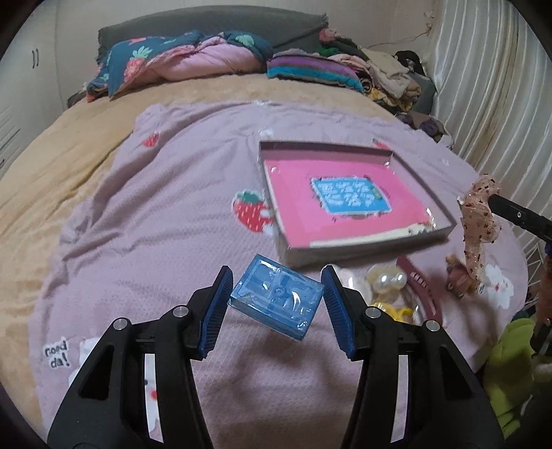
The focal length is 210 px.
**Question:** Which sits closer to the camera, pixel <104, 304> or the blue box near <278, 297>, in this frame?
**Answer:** the blue box near <278, 297>

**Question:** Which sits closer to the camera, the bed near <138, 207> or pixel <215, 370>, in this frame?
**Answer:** pixel <215, 370>

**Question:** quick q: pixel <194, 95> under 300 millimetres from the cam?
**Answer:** no

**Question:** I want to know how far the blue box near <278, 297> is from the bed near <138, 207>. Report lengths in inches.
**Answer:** about 9.9 inches

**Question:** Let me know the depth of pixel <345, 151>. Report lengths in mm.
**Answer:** about 392 millimetres

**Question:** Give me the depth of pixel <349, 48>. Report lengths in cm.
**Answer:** about 130.5 centimetres

